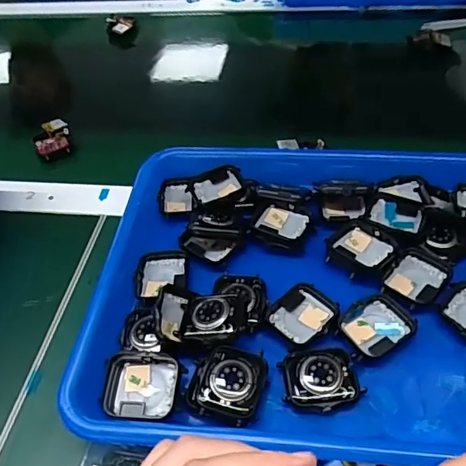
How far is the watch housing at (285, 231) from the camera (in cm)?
36.6
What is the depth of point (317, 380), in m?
0.281
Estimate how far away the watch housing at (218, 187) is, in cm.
39.7
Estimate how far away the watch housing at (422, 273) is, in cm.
33.0
